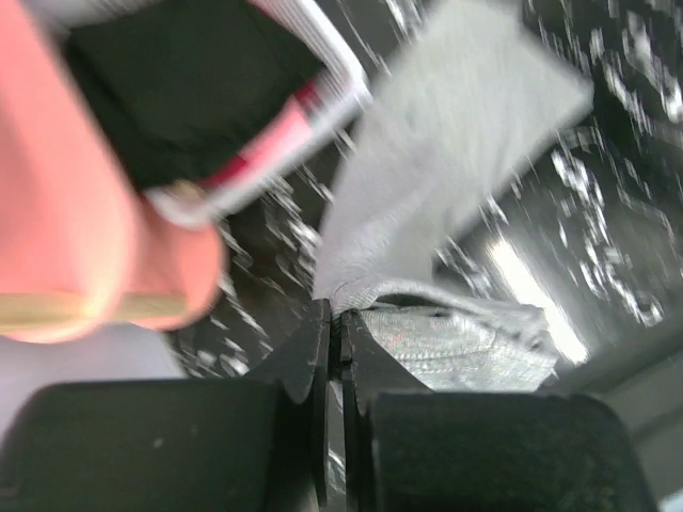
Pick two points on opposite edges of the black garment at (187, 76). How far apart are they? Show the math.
Actual size ≈ 22.9 cm
Opposite edges: (101, 125), (279, 25)
Size in pixels = √((279 − 101)² + (125 − 25)²) = 204 px
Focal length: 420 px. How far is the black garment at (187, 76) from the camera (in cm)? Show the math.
Depth = focal length × actual size ÷ size in pixels = 420 × 22.9 ÷ 204 = 47.1 cm
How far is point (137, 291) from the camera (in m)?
0.44
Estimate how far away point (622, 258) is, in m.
0.46
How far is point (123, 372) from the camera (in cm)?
49.5
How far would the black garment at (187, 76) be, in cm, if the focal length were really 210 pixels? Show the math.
Depth = focal length × actual size ÷ size in pixels = 210 × 22.9 ÷ 204 = 23.6 cm
